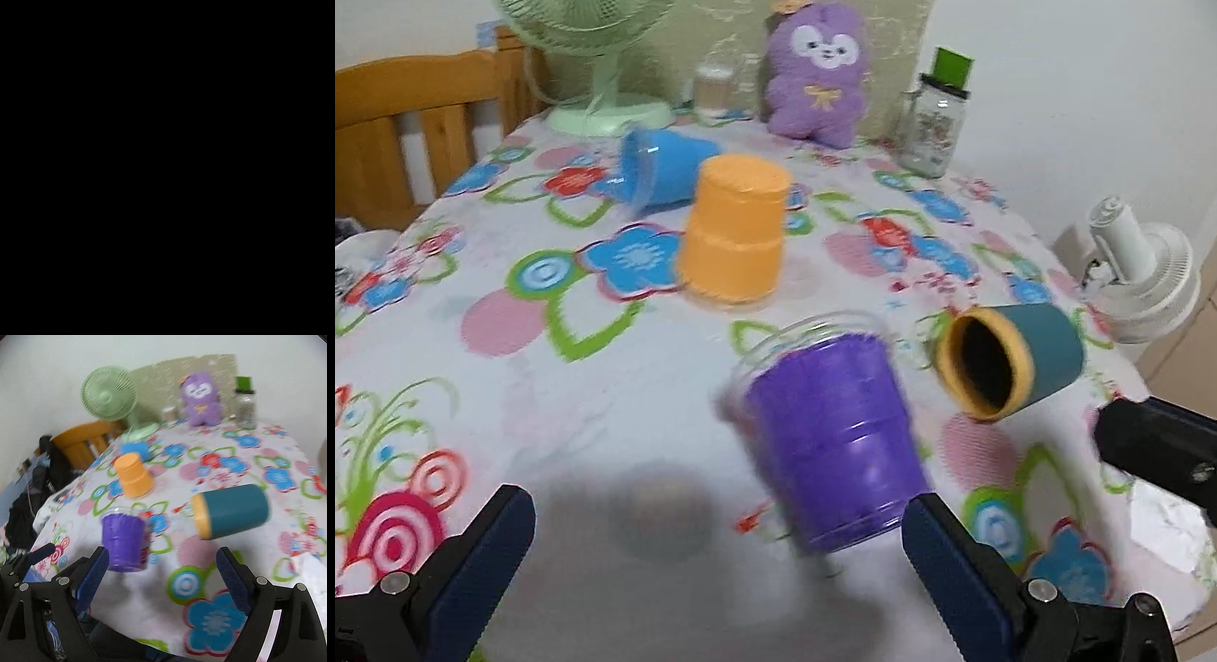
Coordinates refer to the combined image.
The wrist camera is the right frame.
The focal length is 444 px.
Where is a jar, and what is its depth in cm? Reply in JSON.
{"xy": [935, 122], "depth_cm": 46.4}
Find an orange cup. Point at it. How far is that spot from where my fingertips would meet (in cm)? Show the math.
Where the fingertips would meet: pixel (714, 477), depth ≈ 13.1 cm
Orange cup: pixel (737, 238), depth ≈ 24.0 cm
Ahead = object depth - fingertip depth = 24.0 - 13.1 = 10.9 cm
Right of the fingertips ≈ 1.3 cm
Down from the fingertips ≈ -10.3 cm
Total distance = sqrt(ahead^2 + right^2 + down^2) = sqrt(10.9^2 + 1.3^2 + (-10.3)^2) = 15.1 cm
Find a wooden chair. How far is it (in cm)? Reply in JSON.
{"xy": [387, 133], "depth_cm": 55.0}
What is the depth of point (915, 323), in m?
0.286
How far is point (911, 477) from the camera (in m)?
0.150
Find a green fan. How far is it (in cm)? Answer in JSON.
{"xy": [593, 3], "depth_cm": 32.7}
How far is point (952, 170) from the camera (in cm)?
57.8
